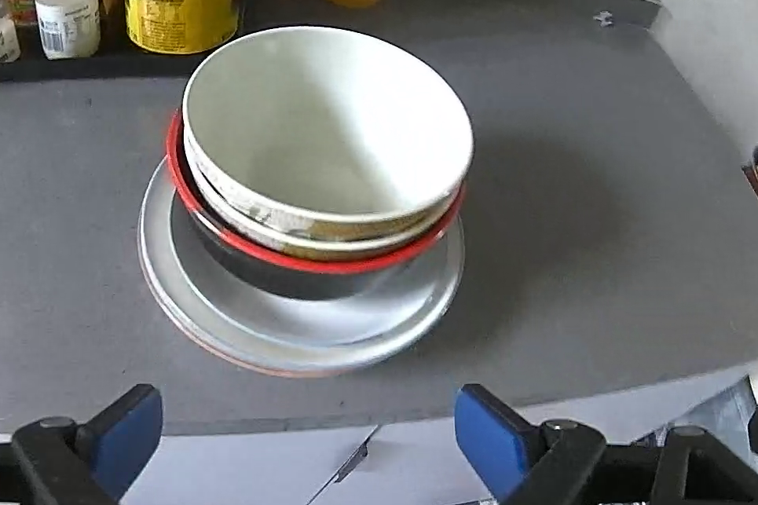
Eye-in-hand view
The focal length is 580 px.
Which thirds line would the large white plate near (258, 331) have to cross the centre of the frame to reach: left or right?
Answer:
right
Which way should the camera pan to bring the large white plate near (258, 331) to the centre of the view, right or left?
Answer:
left
